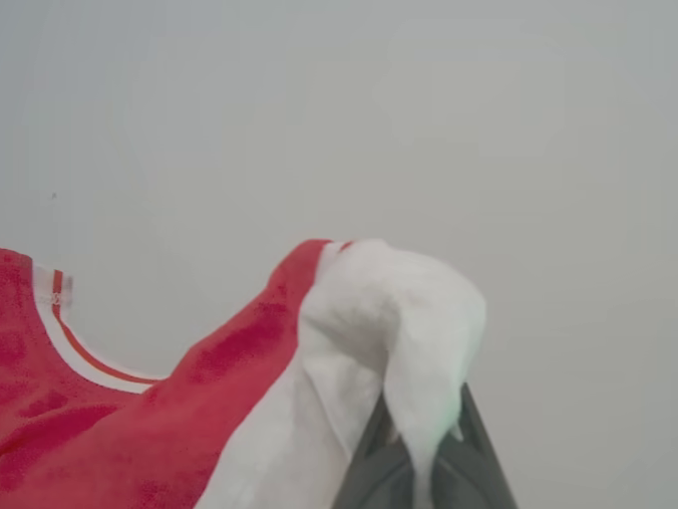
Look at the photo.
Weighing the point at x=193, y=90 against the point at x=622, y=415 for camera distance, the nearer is the point at x=622, y=415.
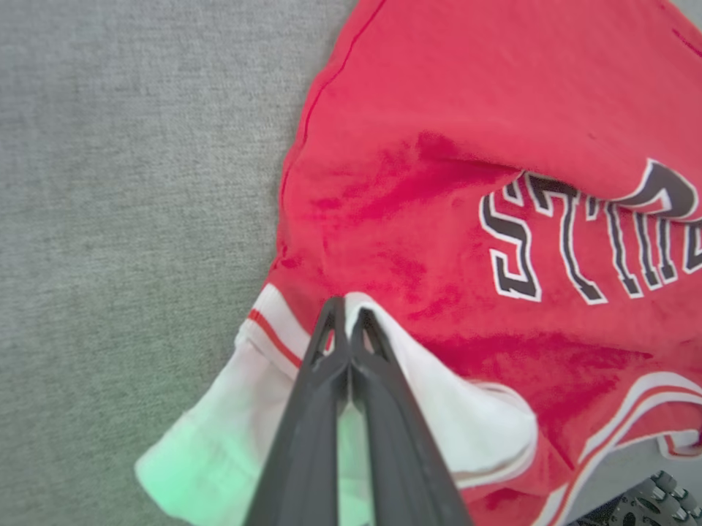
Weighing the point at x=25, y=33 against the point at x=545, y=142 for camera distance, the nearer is the point at x=25, y=33.
